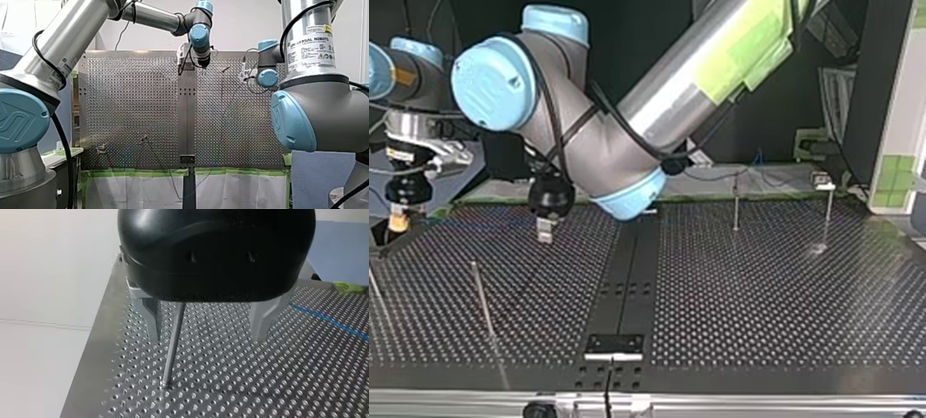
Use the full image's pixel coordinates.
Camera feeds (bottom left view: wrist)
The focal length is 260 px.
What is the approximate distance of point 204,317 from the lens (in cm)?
57.3

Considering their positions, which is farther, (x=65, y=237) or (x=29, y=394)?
(x=65, y=237)

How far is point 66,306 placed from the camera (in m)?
1.388

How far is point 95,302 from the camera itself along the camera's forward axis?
1382mm

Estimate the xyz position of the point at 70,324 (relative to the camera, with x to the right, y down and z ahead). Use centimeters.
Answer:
(-64.5, 1.9, 145.8)

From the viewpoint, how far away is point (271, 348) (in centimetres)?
52.1

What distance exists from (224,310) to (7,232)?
3.540 ft

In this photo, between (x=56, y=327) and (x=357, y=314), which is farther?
(x=56, y=327)

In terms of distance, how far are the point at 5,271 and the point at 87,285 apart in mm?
373

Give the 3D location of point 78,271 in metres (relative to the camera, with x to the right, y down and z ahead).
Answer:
(-0.521, -0.242, 1.272)

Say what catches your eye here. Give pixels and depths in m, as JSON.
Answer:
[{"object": "upright post", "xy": [171, 348], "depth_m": 0.356}]

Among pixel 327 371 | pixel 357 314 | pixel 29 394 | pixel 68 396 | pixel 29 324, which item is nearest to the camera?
pixel 68 396

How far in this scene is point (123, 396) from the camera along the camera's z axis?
370mm

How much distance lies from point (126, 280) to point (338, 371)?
0.497m

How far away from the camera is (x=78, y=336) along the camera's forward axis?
1438 millimetres

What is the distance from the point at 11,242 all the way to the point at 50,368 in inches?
23.30

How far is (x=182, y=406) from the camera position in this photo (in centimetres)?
37.5

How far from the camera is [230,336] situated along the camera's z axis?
20.91 inches
